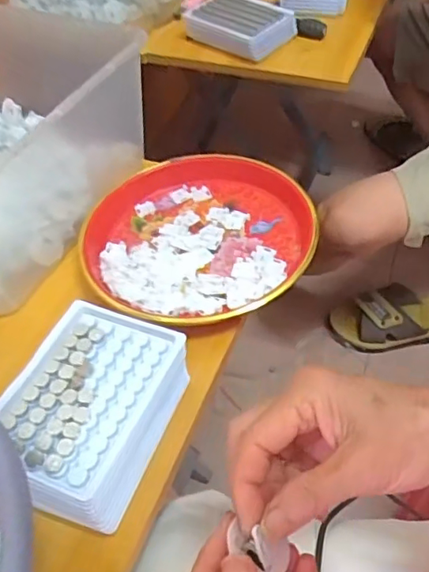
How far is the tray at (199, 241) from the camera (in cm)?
54.6
